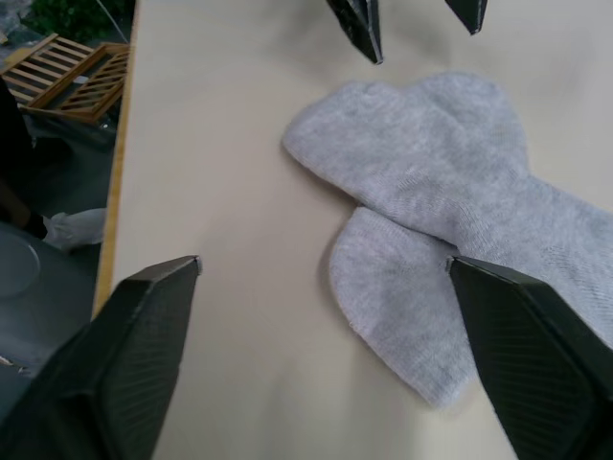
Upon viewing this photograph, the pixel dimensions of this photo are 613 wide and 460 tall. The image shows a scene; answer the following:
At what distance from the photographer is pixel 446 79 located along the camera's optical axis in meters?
0.208

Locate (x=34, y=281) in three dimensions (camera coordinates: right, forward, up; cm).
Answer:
(-20.1, 27.4, -4.0)

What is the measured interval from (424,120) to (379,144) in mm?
30

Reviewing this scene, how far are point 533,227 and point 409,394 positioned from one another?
8.2 centimetres

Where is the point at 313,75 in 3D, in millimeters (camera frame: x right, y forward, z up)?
(4, 210, 85)

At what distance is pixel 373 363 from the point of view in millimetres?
123

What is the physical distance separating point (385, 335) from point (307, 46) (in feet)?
0.597

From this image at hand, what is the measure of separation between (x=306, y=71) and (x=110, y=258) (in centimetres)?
14.3

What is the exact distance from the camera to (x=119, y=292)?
2.83 inches

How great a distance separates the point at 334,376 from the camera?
0.120 m

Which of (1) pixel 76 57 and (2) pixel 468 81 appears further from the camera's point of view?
(1) pixel 76 57

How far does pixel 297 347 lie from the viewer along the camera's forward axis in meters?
0.125

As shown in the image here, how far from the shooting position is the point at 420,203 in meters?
0.153

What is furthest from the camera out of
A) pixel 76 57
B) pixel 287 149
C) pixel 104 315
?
pixel 76 57

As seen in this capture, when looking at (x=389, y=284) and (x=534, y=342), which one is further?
(x=389, y=284)

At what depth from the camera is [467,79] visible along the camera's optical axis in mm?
210

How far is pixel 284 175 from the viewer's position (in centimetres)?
16.7

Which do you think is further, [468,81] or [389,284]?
[468,81]

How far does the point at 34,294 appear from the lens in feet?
0.885

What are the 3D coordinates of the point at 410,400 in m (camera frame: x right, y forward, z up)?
(0.033, 0.118, -0.055)

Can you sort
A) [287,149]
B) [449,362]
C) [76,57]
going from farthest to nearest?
[76,57], [287,149], [449,362]

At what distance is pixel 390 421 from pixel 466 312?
0.046 meters

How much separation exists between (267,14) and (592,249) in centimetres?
23.5
